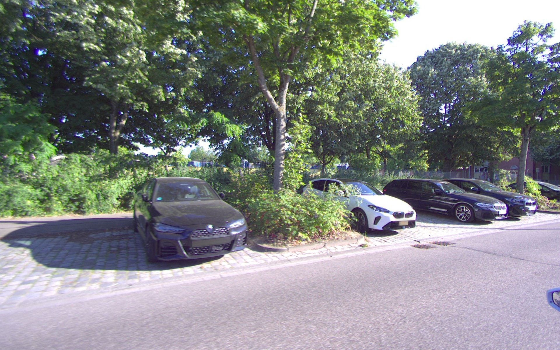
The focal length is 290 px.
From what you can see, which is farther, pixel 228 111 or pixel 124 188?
pixel 228 111

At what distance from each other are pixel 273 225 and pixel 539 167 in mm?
69899

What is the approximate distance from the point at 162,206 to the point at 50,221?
4446 mm

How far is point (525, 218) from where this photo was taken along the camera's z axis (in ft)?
37.3

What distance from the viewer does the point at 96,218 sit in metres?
8.76

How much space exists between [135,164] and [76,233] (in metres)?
5.00

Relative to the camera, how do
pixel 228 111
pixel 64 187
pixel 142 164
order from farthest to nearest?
1. pixel 228 111
2. pixel 142 164
3. pixel 64 187

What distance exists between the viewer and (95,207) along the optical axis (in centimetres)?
992

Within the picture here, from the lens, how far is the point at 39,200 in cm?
1005

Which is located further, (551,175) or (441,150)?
(551,175)

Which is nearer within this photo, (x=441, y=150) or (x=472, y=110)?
(x=472, y=110)

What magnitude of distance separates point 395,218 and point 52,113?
65.5ft

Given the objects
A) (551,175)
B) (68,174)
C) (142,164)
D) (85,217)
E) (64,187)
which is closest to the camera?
(85,217)

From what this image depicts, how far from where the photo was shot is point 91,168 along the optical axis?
1130 cm

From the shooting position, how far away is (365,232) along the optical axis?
8.19 m

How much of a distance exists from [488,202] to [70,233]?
13318 millimetres

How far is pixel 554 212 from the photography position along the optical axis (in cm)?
1312

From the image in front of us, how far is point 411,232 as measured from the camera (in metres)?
8.28

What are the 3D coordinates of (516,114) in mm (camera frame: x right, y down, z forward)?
(13105, -3371, 16021)

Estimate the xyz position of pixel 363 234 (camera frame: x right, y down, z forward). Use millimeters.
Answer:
(2198, 1480, 7773)

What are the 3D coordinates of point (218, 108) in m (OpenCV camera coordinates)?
(-2.99, -3.08, 13.46)

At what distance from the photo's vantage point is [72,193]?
10034 millimetres

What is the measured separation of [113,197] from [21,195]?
252cm
